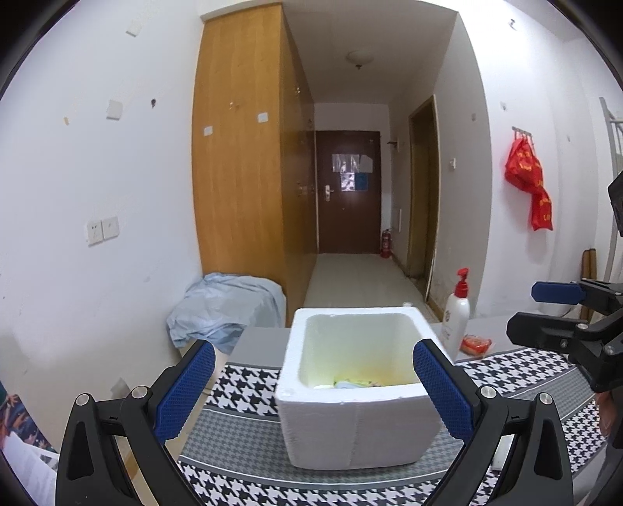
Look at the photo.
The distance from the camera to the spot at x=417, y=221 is 2.6 metres.
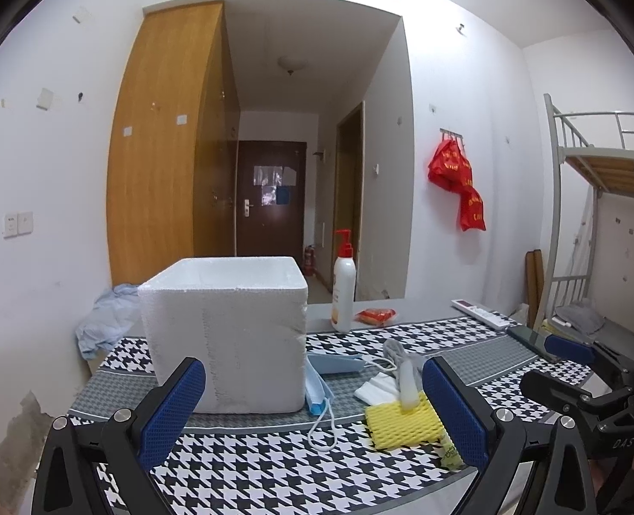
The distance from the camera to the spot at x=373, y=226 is 2.1 metres.
